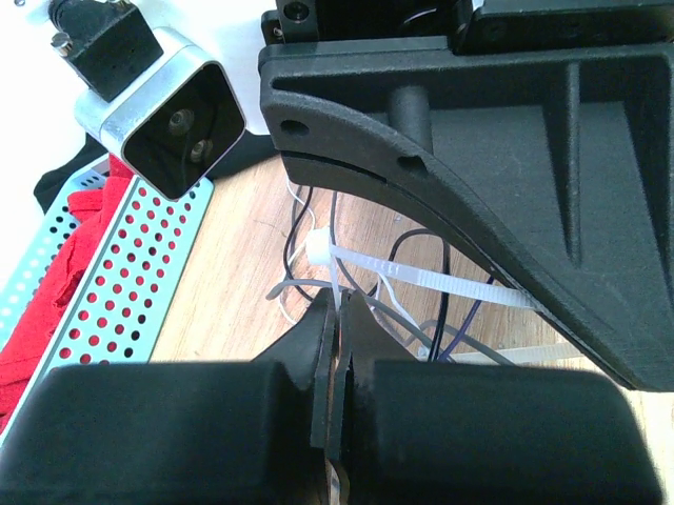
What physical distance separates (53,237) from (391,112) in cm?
51.7

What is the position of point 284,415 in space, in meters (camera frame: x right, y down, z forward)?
(-0.005, 0.016, 0.041)

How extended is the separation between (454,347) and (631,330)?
0.12m

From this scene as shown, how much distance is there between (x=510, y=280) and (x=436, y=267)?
0.13m

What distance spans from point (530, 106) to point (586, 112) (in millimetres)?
14

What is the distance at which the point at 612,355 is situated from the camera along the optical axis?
0.09 m

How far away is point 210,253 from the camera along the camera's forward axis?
0.39m

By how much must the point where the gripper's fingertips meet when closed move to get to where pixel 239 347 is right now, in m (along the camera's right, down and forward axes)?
(-0.065, 0.051, 0.152)

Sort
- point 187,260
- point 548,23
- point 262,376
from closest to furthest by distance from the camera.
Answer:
point 262,376
point 548,23
point 187,260

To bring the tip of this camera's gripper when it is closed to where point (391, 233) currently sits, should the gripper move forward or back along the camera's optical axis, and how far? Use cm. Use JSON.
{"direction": "forward", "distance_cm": 12.0}

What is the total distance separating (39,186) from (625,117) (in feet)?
1.97

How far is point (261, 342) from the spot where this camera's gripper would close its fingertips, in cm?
15.6

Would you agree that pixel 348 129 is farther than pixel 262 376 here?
Yes

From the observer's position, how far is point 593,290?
9.5cm

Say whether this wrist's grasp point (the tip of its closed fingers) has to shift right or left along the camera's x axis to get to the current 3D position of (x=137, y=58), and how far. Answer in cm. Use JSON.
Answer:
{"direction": "left", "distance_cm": 4.7}

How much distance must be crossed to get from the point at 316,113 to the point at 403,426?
0.264 ft

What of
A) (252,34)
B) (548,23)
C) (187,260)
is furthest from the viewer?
(187,260)

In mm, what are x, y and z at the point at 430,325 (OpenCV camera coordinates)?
(49, 38, 217)

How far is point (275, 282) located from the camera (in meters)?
0.31

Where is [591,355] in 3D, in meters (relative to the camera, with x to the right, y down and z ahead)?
(0.062, 0.025, 0.099)

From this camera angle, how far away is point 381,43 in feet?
0.32

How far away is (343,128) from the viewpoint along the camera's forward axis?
9.9cm

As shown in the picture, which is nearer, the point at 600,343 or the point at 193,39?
the point at 600,343

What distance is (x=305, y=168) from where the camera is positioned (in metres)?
0.13

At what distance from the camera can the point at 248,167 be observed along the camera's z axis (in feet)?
1.40

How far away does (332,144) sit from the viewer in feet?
0.35

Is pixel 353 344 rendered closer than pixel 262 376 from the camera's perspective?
No
